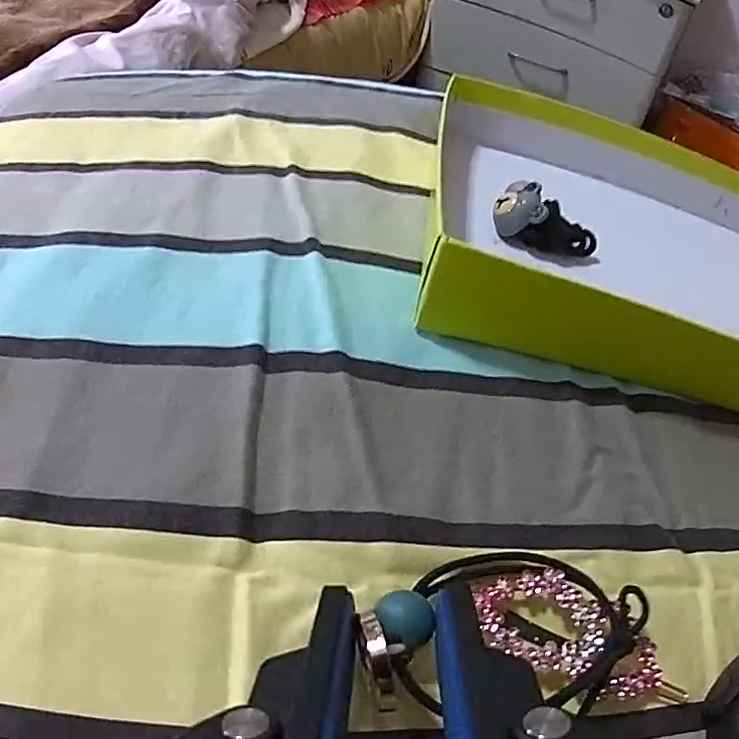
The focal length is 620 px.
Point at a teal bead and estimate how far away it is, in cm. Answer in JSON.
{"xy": [403, 612], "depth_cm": 12.2}
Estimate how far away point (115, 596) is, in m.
0.124
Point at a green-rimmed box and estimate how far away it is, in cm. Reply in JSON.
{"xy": [700, 295], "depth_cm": 24.0}
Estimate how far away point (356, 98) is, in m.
0.285
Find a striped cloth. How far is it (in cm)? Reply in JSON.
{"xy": [136, 394], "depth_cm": 15.6}
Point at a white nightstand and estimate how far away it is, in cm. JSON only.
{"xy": [538, 9], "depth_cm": 77.3}
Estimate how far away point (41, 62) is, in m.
0.366
